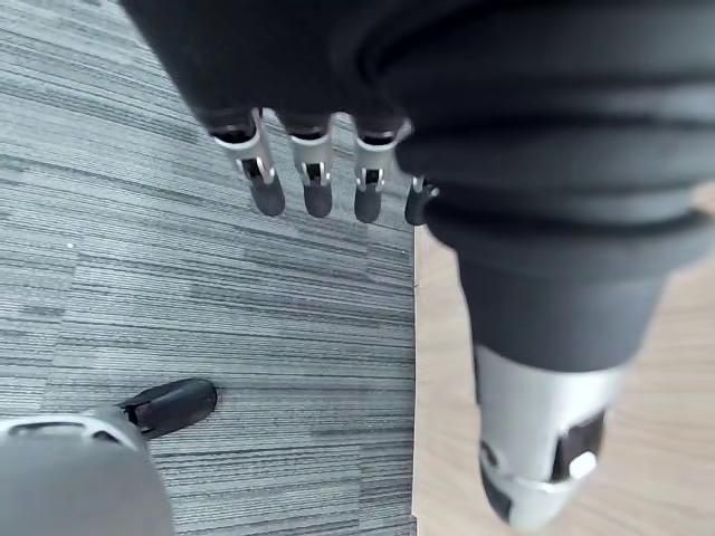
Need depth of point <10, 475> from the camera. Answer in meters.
0.197 meters.
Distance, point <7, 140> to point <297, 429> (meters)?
0.642 meters.
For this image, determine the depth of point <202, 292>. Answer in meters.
0.567 meters.
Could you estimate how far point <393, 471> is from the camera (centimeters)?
63.1 centimeters.
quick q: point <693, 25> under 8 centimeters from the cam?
Yes.
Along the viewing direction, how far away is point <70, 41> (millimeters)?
580 millimeters.
